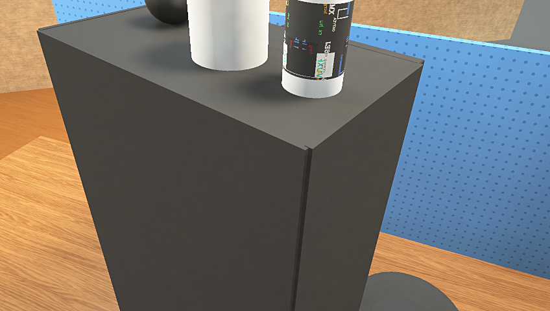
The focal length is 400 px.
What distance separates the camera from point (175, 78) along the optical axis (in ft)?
1.081

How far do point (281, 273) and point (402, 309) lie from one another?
20.17 inches

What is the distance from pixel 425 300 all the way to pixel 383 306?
0.267ft

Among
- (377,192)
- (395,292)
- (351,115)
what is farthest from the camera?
(395,292)

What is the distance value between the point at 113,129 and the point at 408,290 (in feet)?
2.053

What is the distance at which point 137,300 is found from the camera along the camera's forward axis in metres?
0.595

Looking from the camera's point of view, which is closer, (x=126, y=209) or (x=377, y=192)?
(x=377, y=192)

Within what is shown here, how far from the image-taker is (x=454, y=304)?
2.414 ft

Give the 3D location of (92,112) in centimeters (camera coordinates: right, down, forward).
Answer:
(-18.7, -4.4, 41.3)

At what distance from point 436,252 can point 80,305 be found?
71.6 centimetres

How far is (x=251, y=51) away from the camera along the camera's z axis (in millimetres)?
344

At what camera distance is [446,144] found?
0.930 metres

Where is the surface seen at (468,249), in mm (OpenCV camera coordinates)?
(510, 248, 1062)

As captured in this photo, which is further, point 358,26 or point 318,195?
point 358,26

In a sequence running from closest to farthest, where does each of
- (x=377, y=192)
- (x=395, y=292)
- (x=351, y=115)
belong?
(x=351, y=115) < (x=377, y=192) < (x=395, y=292)

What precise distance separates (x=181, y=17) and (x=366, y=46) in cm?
19.6

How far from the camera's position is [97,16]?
0.456m

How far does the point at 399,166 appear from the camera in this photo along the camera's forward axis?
1.005m

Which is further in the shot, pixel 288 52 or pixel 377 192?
pixel 377 192

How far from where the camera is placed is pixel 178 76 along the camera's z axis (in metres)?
0.332

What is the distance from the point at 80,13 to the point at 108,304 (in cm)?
79.7

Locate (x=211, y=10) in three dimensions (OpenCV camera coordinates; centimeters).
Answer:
(-5.0, -11.5, 31.8)

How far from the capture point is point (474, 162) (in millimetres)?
929
